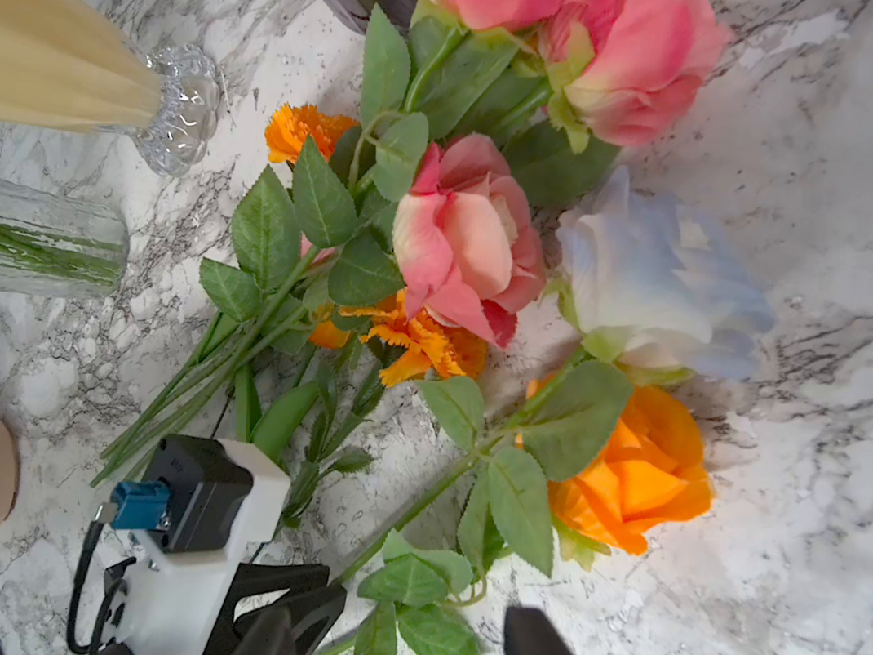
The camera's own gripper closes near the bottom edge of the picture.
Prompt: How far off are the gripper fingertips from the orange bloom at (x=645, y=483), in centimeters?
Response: 12.6 cm

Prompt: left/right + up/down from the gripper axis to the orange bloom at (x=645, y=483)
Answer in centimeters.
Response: right: 8.7 cm / down: 3.7 cm

